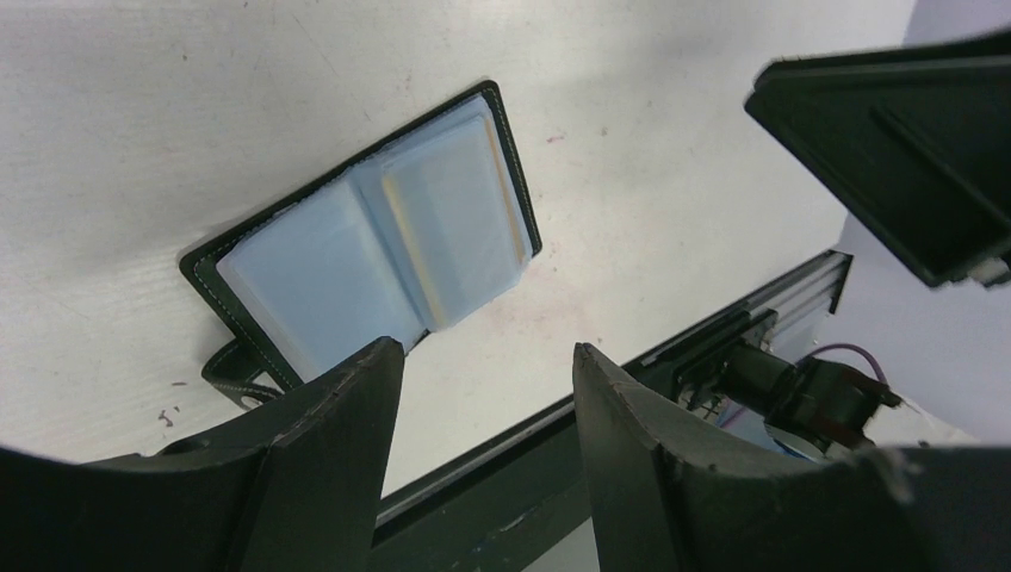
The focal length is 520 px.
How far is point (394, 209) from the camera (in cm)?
23.0
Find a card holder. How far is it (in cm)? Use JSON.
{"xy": [380, 253], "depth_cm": 24.0}
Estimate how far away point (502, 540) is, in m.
0.406
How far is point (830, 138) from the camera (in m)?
0.161
